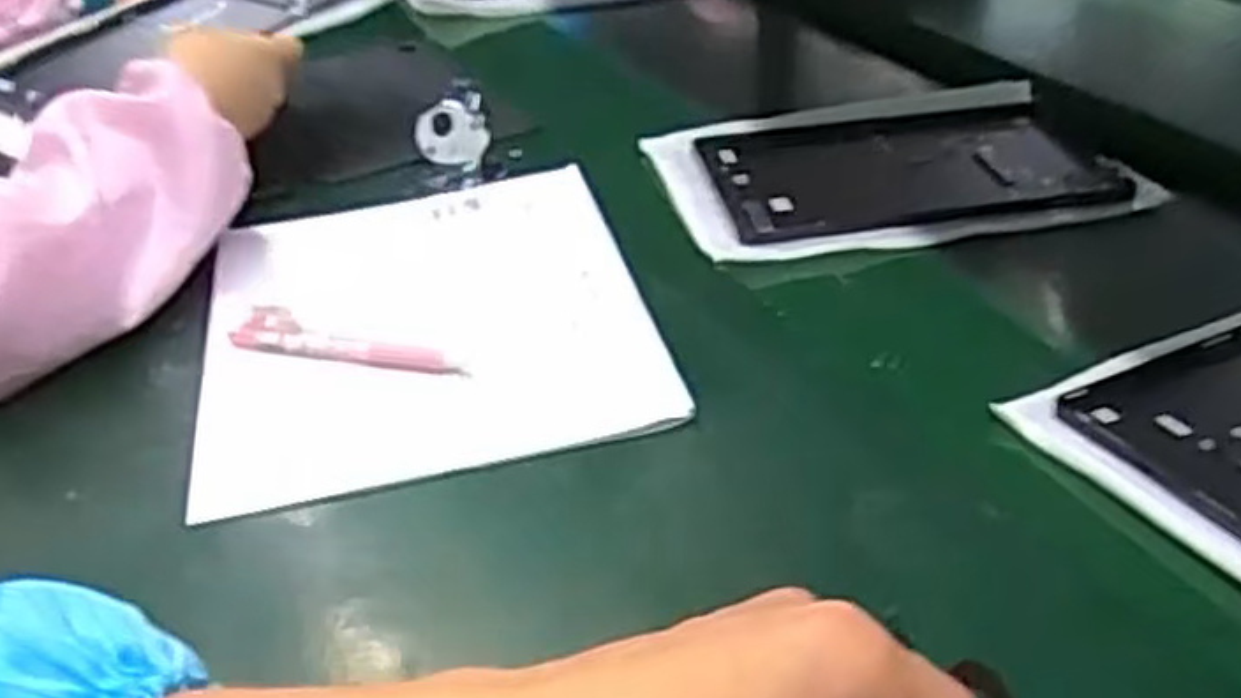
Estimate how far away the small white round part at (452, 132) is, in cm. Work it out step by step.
Opposite edges: (413, 133), (491, 133)
Real span ≈ 4.9 cm
Span in pixels = 491 - 413 = 78 px
Focal length ≈ 1210 px
Distance = focal length · real span / span in pixels = 1210 · 4.9 / 78 = 76.0 cm
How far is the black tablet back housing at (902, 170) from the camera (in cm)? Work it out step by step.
Opposite edges: (690, 239), (1144, 176)
Real span ≈ 29.5 cm
Span in pixels = √((1144 - 690)² + (239 - 176)²) = 458 px
Distance = focal length · real span / span in pixels = 1210 · 29.5 / 458 = 77.9 cm
